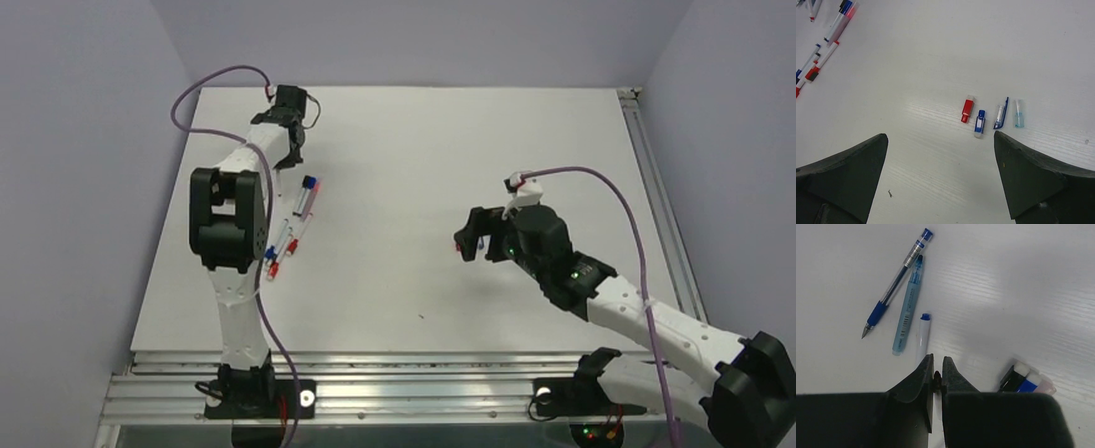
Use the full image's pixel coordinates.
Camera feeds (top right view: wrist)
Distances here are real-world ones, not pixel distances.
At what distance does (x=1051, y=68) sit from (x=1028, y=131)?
0.312 feet

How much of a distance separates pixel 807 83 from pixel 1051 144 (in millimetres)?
491

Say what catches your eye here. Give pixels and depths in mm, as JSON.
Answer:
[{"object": "dark blue cap", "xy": [979, 124], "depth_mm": 263}, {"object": "red cap", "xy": [967, 111], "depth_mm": 271}, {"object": "light blue cap", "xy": [1018, 120], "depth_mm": 251}, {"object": "blue clip", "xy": [1000, 114], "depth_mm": 264}]

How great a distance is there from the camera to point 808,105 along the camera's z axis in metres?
0.391

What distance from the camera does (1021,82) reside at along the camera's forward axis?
267 mm

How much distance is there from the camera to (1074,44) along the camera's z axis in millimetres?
255

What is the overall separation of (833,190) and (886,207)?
0.811 feet

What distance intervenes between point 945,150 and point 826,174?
0.702 ft

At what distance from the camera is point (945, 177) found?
0.896ft

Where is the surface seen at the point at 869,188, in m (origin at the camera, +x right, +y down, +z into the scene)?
(-0.048, 0.047, 0.114)

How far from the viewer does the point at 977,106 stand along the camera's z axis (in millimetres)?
280

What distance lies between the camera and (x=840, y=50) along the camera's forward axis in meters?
0.397

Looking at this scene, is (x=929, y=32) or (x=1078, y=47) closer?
(x=1078, y=47)

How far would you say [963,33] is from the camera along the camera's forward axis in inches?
12.30

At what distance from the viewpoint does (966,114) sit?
271 millimetres

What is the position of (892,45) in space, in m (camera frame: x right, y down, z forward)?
(-0.105, -0.131, 0.355)

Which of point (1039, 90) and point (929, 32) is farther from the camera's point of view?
point (929, 32)

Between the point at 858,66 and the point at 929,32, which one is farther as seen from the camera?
the point at 858,66
